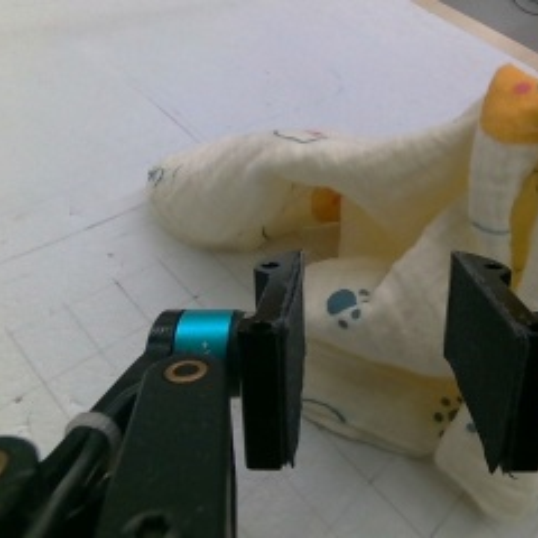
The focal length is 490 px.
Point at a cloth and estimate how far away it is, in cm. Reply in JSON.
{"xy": [223, 191], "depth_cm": 18.6}
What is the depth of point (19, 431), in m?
0.14
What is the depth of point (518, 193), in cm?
13.4
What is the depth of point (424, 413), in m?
0.17
